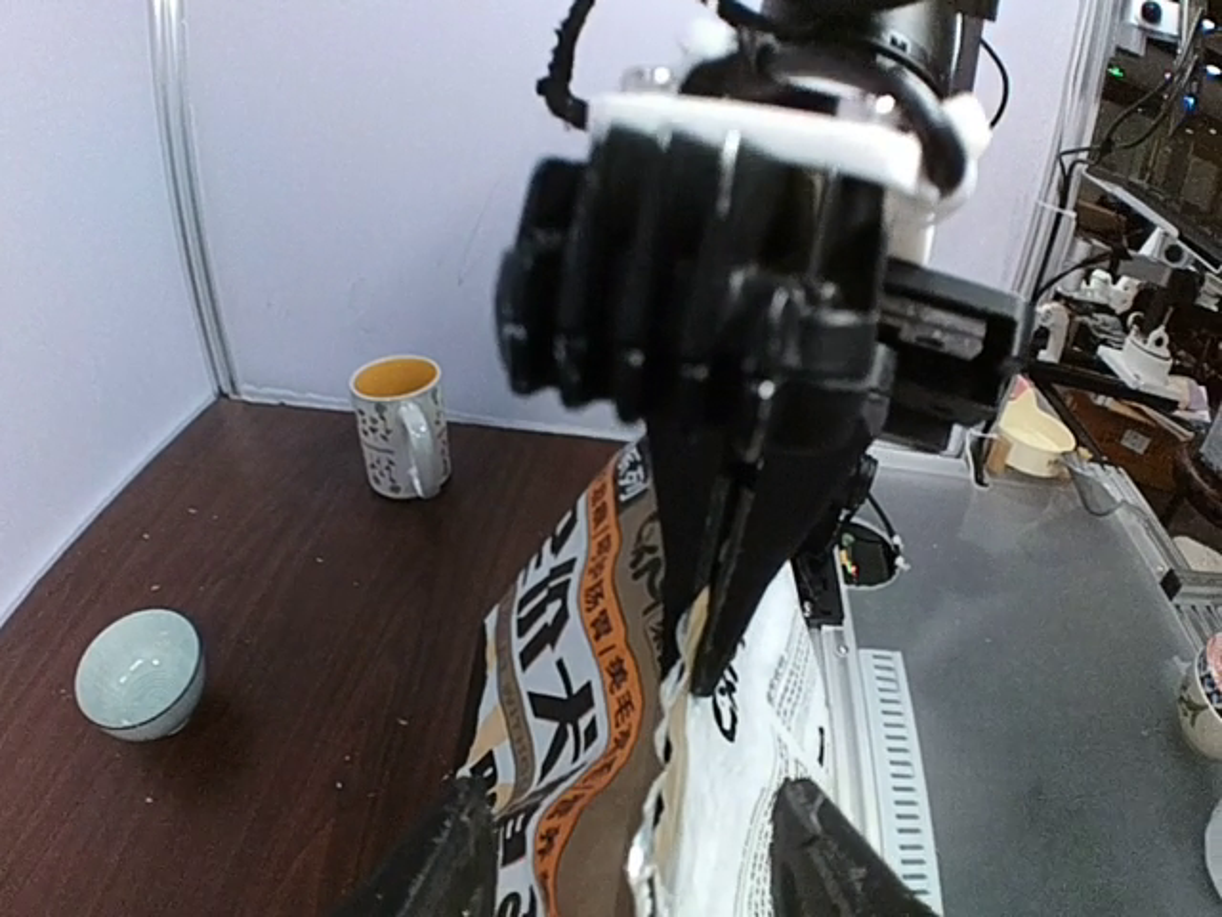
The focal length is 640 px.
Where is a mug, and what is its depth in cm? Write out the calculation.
Pixel: (392, 459)
Edges: (392, 358), (408, 497)
Apparent size = √((408 − 392)² + (497 − 358)²) = 140 px
True size ≈ 13.8 cm
Depth = focal length × true size / apparent size = 640 × 13.8 / 140 = 63.1 cm
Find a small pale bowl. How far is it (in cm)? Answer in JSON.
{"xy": [142, 667], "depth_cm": 38.3}
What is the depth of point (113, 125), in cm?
49.9
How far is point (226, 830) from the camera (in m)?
0.33
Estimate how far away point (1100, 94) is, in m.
0.45
